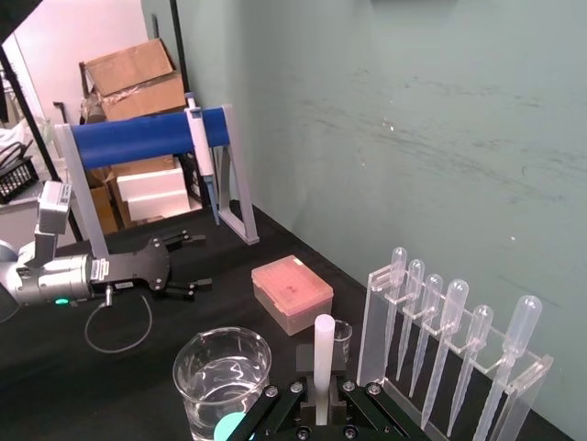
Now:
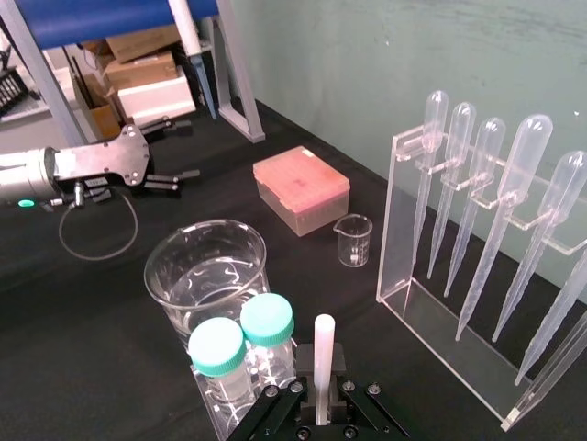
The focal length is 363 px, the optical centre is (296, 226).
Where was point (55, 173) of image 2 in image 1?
[91, 277]
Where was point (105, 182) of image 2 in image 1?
[131, 285]
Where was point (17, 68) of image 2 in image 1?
[32, 158]
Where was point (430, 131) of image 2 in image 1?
[396, 269]
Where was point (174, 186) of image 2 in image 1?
[190, 292]
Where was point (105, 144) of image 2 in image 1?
[134, 253]
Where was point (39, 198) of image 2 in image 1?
[74, 298]
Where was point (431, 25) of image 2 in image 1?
[398, 157]
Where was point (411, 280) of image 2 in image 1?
[384, 379]
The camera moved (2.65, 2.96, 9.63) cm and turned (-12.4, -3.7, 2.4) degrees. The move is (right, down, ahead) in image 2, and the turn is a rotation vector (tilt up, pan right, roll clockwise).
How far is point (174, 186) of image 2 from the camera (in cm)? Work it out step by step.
In image 1: (190, 292)
Lens distortion: small
Corrected for the turn = (190, 292) rotated by (12.4, 3.7, -2.4) degrees = (218, 216)
Parallax in x = 218 - 174 = 44 px
Pixels from centre = 218 - 296 = -78 px
Depth = (focal length * move right - pixels from centre * move ahead) / parallax = (363 * 2.65 - (-78) * 9.63) / 44 = (961.95 - (-751.14)) / 44 = 1713.09 / 44 = 38.9 cm
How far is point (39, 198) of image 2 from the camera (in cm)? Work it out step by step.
In image 1: (74, 298)
Lens distortion: small
Corrected for the turn = (74, 298) rotated by (12.4, 3.7, -2.4) degrees = (111, 226)
Parallax in x = 111 - 39 = 72 px
Pixels from centre = 111 - 296 = -185 px
Depth = (focal length * move right - pixels from centre * move ahead) / parallax = (363 * 2.65 - (-185) * 9.63) / 72 = (961.95 - (-1781.55)) / 72 = 2743.5 / 72 = 38.1 cm
